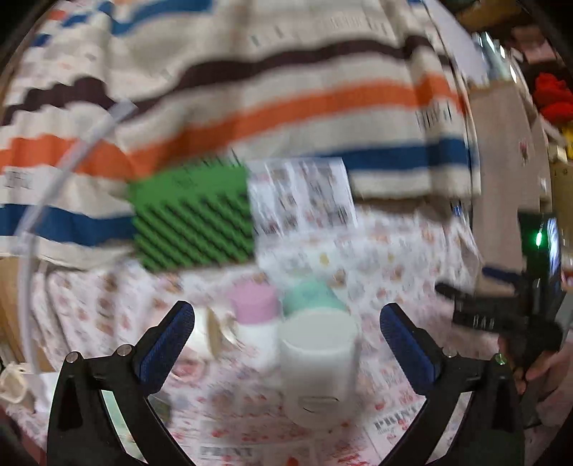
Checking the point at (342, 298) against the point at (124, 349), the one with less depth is the point at (124, 349).
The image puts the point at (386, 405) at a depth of 173 millimeters.
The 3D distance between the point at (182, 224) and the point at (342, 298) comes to 286 millimeters.
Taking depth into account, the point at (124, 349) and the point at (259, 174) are 416 millimeters apart.
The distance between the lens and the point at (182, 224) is 276 millimeters.
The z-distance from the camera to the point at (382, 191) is 435 millimeters.
